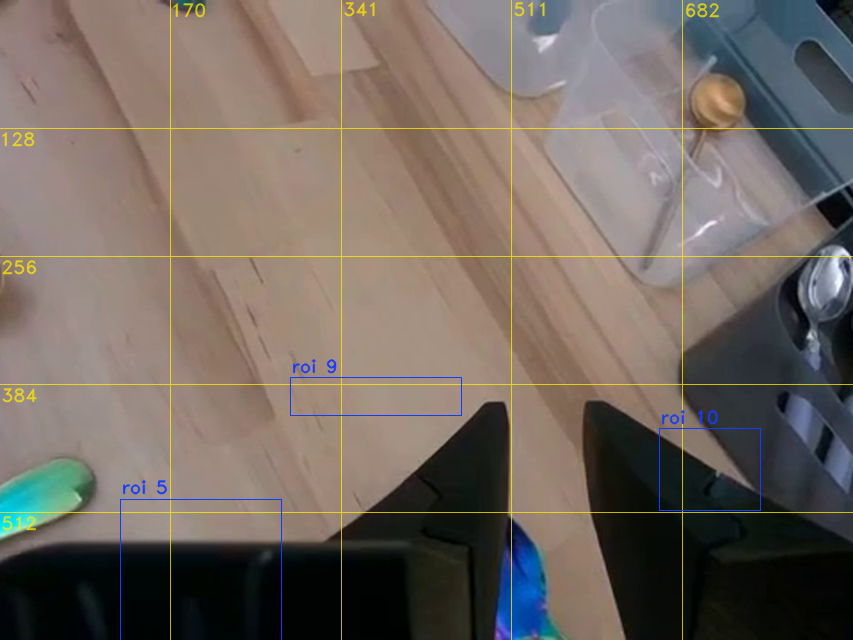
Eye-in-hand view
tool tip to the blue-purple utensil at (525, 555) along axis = 80 millimeters
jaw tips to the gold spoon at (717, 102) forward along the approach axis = 323 millimeters
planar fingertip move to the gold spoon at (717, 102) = right 137 millimeters and up 60 millimeters
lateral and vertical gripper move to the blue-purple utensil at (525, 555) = left 1 millimeter and down 105 millimeters
